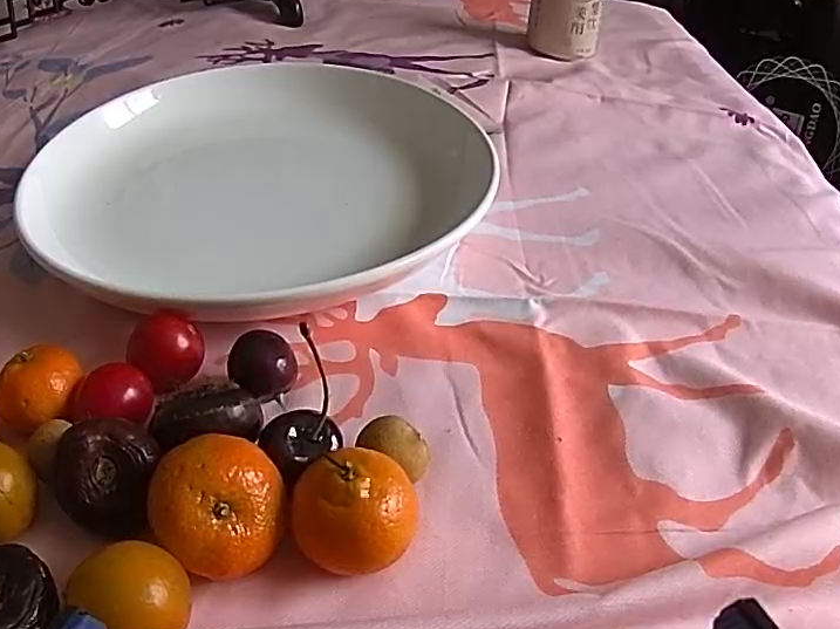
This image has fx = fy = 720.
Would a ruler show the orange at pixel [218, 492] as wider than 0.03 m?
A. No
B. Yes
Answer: B
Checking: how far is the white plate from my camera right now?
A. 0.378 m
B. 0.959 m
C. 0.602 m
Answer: A
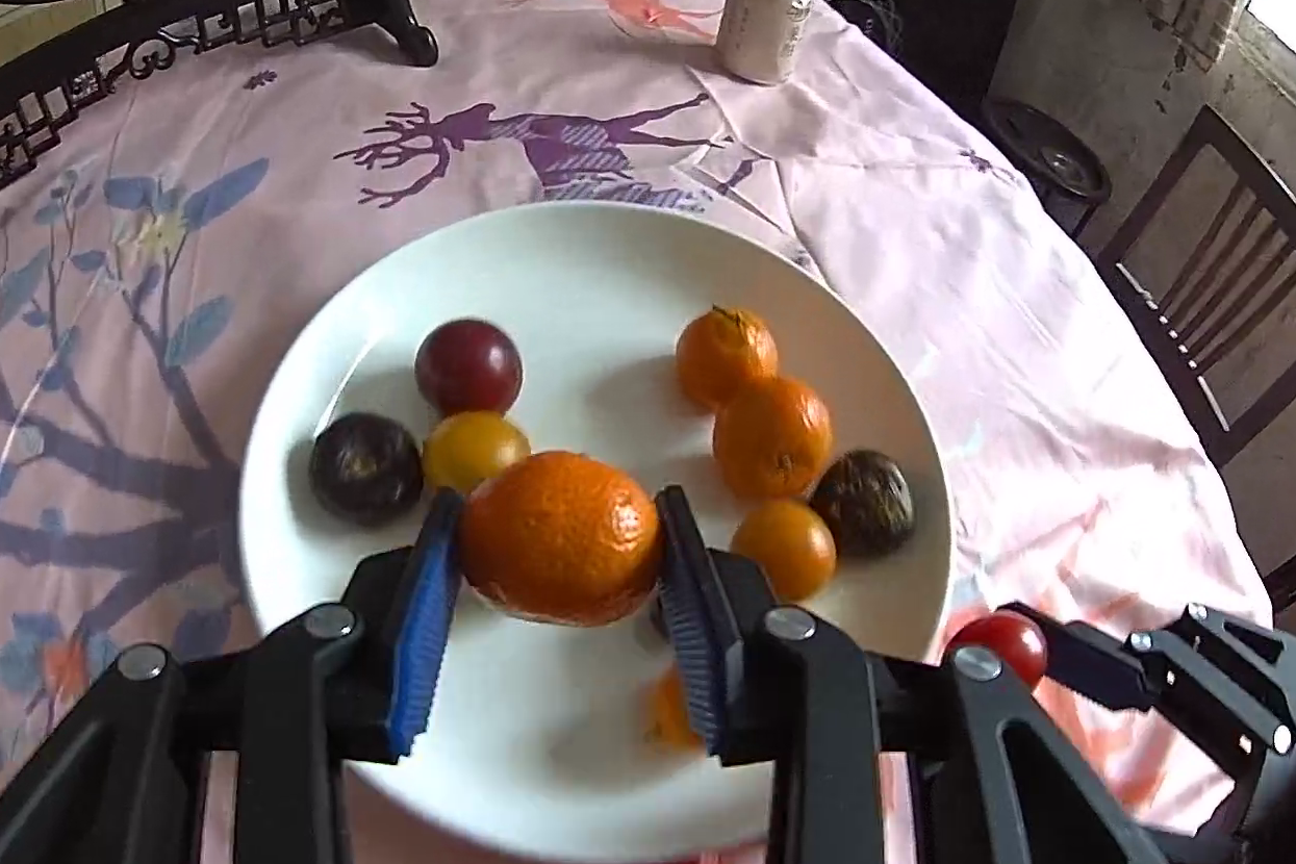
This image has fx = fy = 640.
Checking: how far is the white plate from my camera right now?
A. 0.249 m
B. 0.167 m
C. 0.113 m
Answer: B
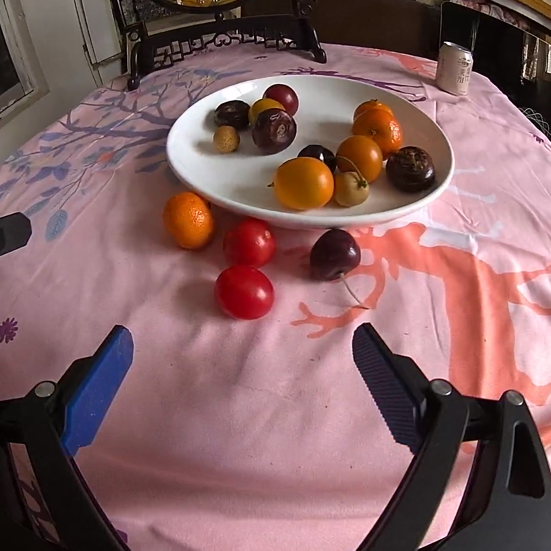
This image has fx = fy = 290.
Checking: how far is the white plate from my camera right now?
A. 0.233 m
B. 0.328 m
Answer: A
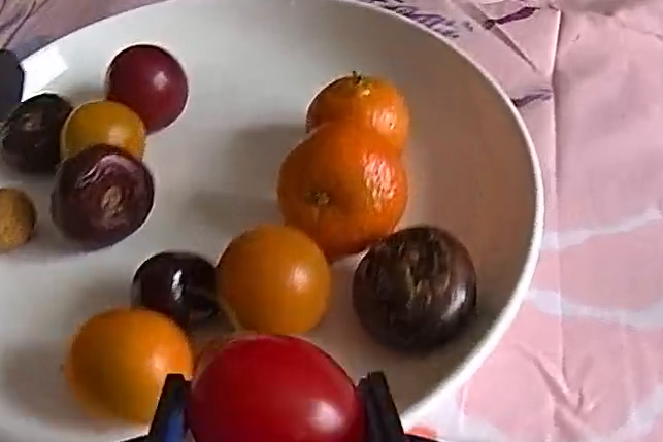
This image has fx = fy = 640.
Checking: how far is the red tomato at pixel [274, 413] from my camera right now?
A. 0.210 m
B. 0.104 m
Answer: B
